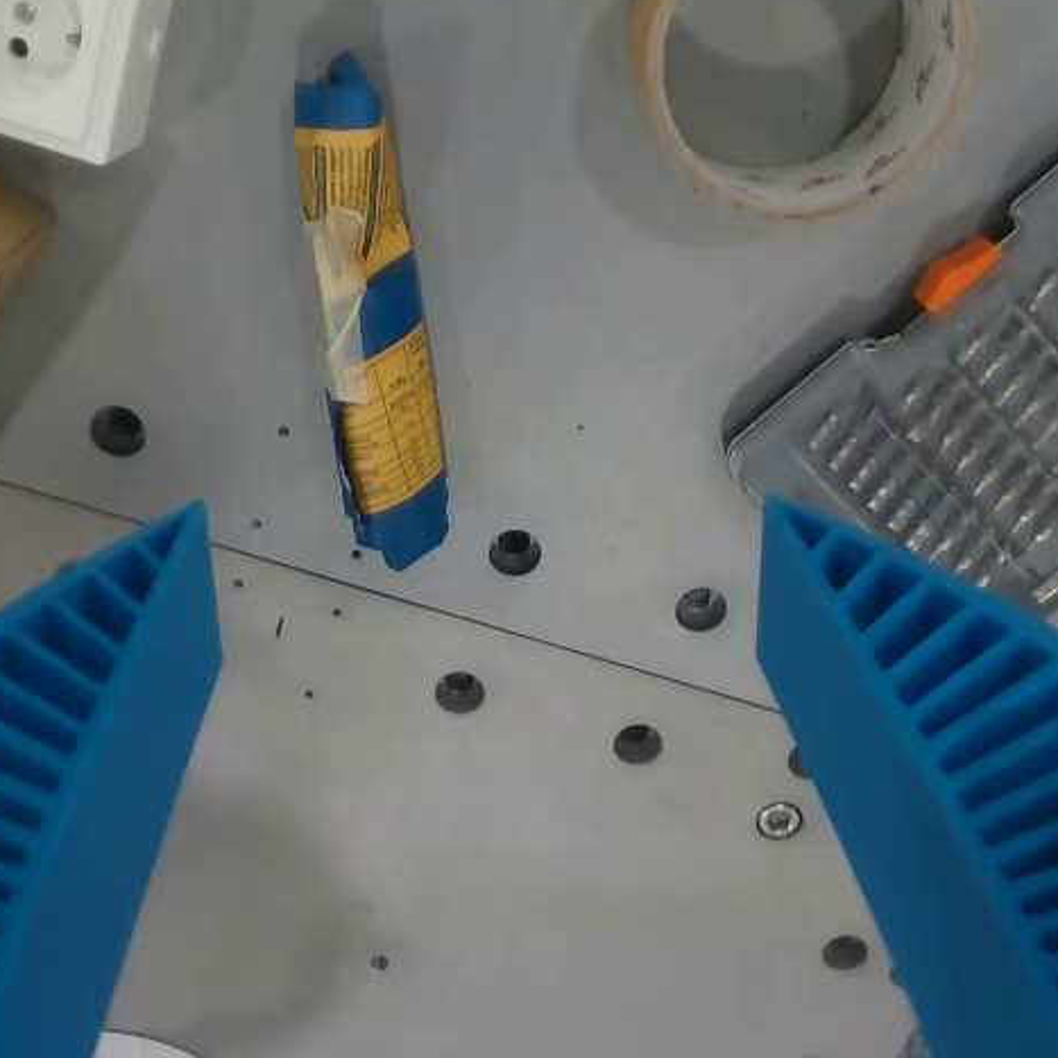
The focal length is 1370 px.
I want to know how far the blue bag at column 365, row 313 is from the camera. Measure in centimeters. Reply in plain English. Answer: The z-distance from the camera to the blue bag at column 365, row 313 is 40.6 cm.
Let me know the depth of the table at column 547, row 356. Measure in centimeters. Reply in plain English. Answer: The camera is separated from the table at column 547, row 356 by 44.6 cm.
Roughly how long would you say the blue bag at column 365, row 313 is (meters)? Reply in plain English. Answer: Lengthwise, the blue bag at column 365, row 313 comes in at around 0.155 m.
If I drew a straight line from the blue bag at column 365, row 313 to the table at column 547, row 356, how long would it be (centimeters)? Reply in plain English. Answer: Measured in 3D, the distance from the blue bag at column 365, row 313 to the table at column 547, row 356 is 6.9 cm.
